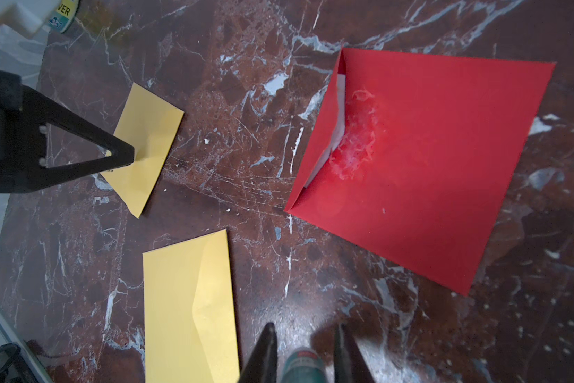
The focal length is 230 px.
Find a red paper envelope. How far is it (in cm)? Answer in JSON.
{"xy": [405, 191], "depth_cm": 13.0}
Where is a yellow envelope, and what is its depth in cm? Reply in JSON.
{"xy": [148, 123], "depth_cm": 25.2}
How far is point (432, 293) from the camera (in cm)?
12.0
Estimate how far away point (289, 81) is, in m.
0.177
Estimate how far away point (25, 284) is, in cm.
34.8
